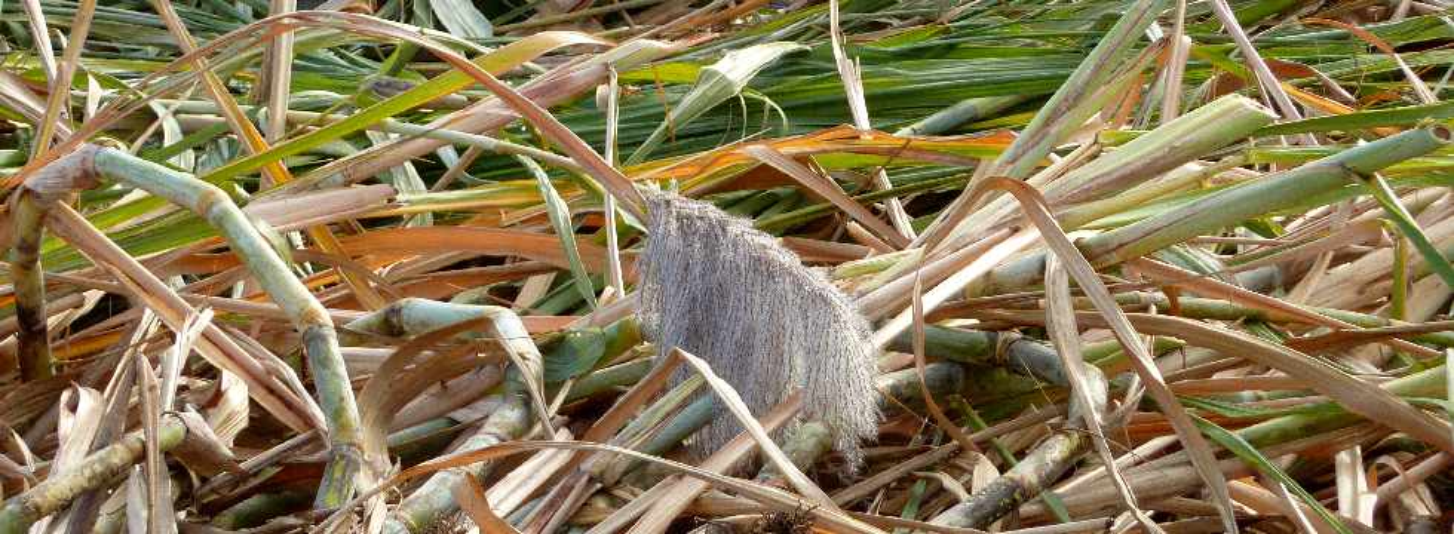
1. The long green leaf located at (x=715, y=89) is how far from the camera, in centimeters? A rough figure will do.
around 288 cm
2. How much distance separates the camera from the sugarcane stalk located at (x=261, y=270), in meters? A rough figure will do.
around 1.85 m
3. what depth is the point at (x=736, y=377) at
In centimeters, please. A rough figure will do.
around 186 cm
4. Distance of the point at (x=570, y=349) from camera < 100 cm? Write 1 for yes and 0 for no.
0
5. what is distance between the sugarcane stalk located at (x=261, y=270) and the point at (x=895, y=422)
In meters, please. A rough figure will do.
around 0.57 m
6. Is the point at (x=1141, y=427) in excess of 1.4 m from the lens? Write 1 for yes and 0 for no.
1
